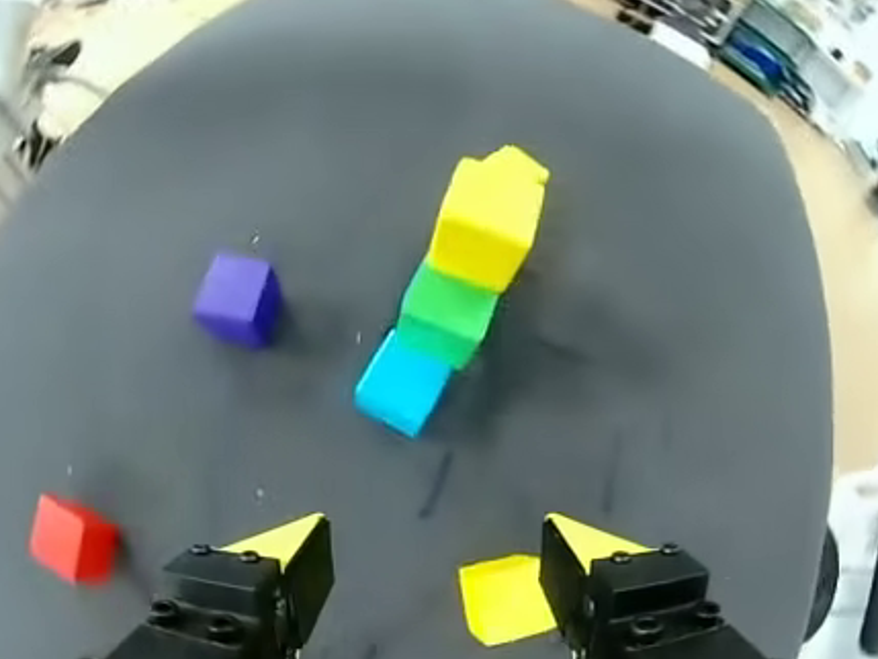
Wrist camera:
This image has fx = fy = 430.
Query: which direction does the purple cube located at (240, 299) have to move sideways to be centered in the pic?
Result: right
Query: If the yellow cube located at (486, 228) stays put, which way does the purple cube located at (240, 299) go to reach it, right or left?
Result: right
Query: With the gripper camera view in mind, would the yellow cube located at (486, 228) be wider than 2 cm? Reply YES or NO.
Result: YES
